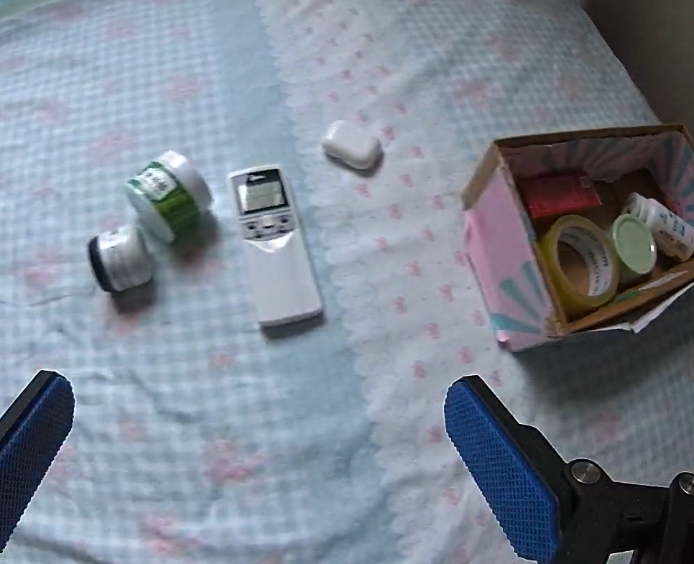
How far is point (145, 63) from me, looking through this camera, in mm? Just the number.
448
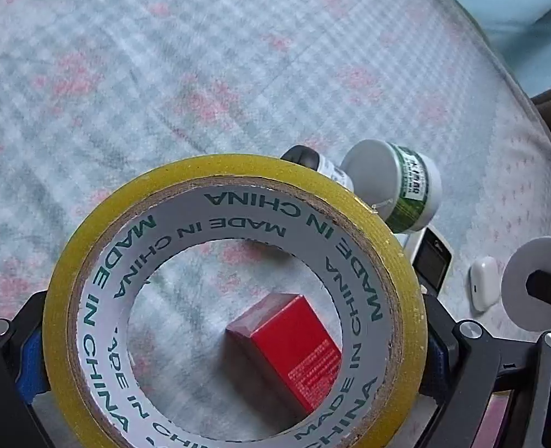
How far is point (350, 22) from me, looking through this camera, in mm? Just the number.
302
